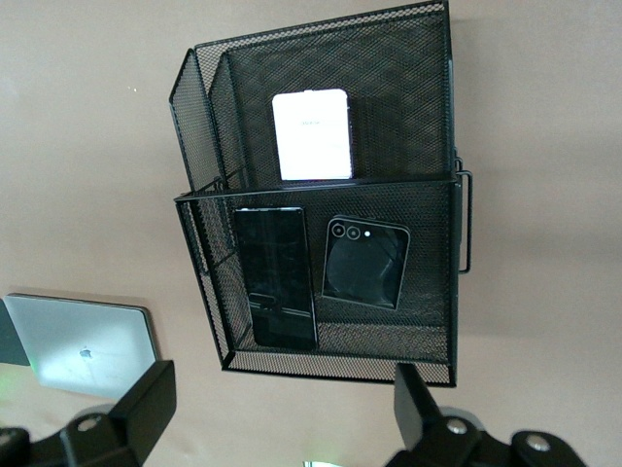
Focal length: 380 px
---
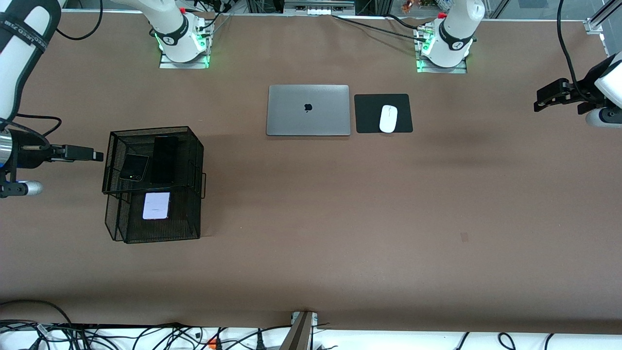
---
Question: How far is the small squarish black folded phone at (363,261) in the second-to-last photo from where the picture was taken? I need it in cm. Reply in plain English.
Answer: I'd estimate 33.4 cm.

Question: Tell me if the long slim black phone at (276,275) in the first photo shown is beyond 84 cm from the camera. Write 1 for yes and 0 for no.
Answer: 0

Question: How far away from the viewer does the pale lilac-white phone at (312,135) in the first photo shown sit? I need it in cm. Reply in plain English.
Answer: Maybe 35.7 cm.

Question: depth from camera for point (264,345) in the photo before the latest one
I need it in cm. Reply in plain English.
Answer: I'd say 41.1 cm.

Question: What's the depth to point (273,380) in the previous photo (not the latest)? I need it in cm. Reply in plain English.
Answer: The depth is 61.0 cm.

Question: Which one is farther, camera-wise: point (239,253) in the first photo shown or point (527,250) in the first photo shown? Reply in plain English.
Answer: Point (527,250) in the first photo shown is farther.

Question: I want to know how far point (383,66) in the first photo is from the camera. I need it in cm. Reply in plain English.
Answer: It's roughly 39.7 cm from the lens.

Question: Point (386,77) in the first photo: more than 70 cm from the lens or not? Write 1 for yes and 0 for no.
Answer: 0

